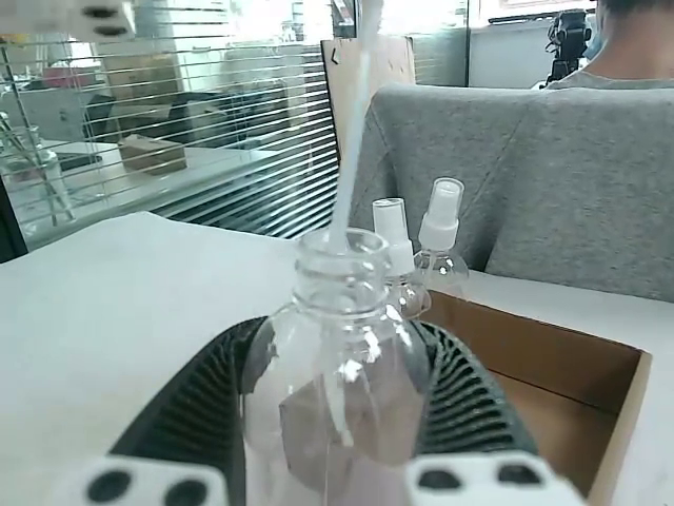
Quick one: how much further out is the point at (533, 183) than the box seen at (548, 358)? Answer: about 124 mm
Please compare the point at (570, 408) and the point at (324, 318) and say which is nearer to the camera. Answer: the point at (324, 318)
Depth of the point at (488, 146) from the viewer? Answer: about 443 mm
